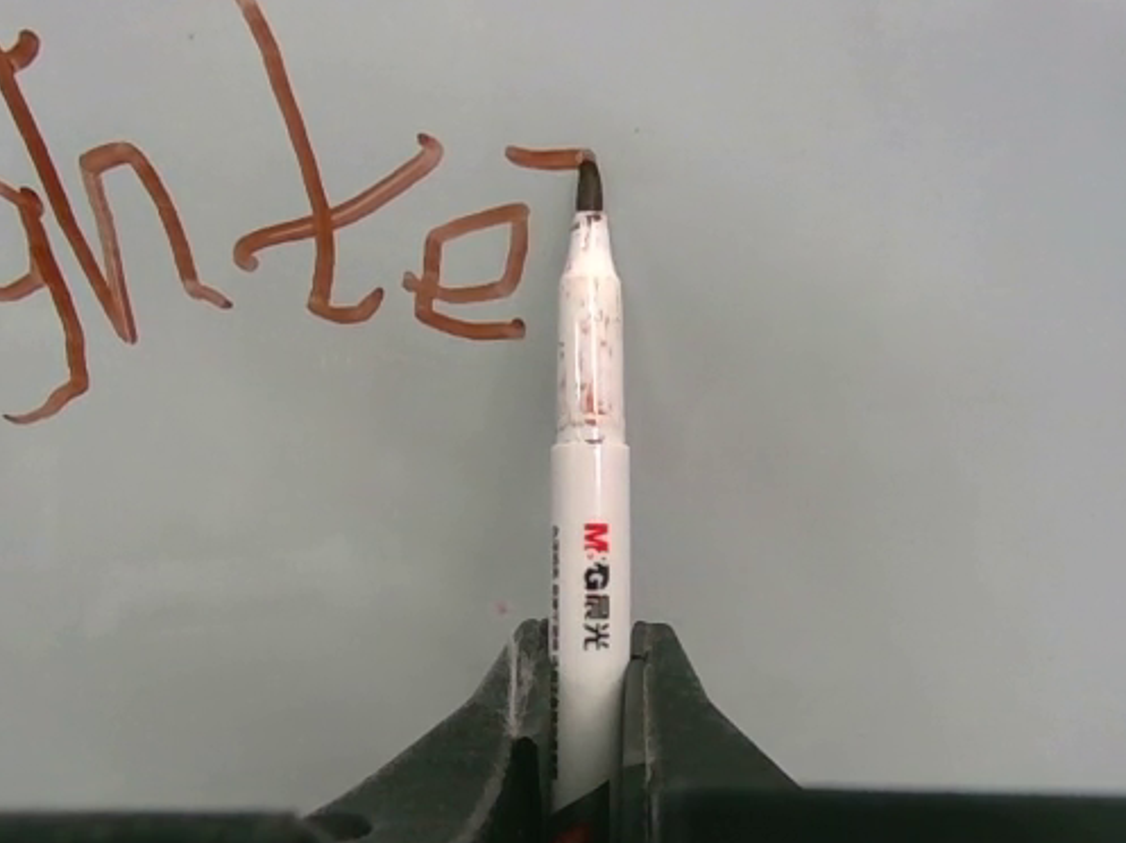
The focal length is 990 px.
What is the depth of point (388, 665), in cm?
19.0
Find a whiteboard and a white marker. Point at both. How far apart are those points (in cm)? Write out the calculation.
Whiteboard: at (1111, 257), depth ≈ 14.3 cm
White marker: at (590, 631), depth ≈ 11.7 cm
Gap across the image ≈ 9.1 cm
Depth gap = 14.3 − 11.7 = 2.6 cm
Total distance = √(gap across the image² + depth gap²) = √(9.1² + 2.6²) = 9.5 cm
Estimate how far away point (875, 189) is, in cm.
13.2
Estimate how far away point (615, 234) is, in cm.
13.1
